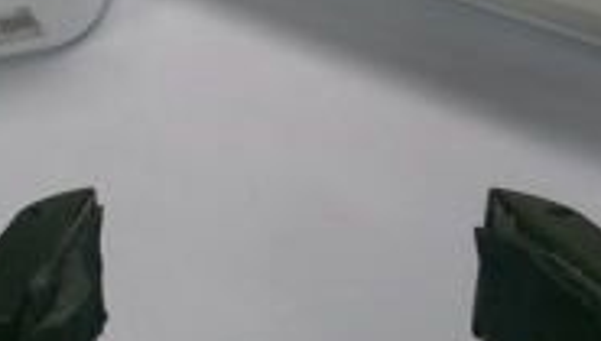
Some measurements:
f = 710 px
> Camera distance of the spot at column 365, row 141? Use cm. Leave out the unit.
26.0
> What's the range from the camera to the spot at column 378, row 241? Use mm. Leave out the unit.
235
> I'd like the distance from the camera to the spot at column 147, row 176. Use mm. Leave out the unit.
272
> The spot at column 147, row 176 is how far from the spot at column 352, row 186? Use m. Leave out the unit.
0.080
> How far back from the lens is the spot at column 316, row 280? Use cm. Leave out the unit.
23.1
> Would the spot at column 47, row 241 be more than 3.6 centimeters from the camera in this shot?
Yes.
